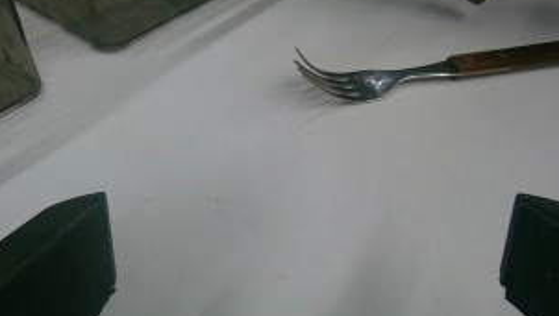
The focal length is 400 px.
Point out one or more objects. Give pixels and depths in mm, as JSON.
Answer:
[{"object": "fork", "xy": [422, 71], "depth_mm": 230}]

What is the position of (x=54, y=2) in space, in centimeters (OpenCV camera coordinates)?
(-11.4, -7.8, 20.2)

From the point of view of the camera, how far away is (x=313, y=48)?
0.238 metres

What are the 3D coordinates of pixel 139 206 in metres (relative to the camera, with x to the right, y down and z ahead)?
(-0.053, 0.018, 0.149)

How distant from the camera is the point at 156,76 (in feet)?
0.654

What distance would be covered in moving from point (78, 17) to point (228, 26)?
0.265 ft

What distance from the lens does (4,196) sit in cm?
14.2

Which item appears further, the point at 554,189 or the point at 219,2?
the point at 219,2

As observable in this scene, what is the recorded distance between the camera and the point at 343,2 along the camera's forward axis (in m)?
0.282

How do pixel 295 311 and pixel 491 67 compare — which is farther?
pixel 491 67

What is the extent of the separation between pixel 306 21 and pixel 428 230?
6.12 inches

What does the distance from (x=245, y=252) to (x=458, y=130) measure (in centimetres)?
13.2

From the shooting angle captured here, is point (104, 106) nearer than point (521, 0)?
Yes

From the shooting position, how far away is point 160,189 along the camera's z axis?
0.155m

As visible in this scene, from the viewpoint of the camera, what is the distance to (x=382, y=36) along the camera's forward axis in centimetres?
25.9

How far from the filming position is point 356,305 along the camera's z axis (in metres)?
0.136

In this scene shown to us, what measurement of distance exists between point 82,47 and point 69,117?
0.052 m

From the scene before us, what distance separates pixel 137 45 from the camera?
0.214 meters
